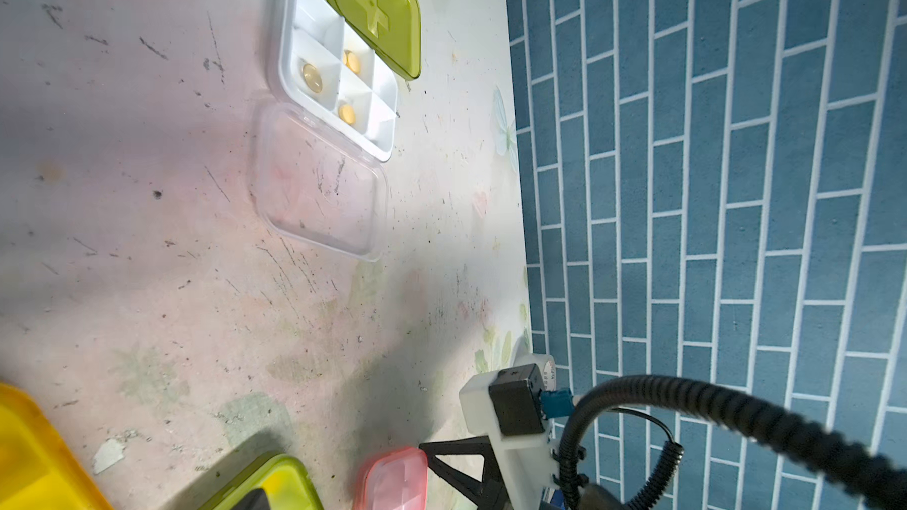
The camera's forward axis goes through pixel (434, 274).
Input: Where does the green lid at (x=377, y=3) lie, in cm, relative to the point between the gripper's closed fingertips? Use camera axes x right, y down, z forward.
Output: (-3.6, -25.8, 15.7)
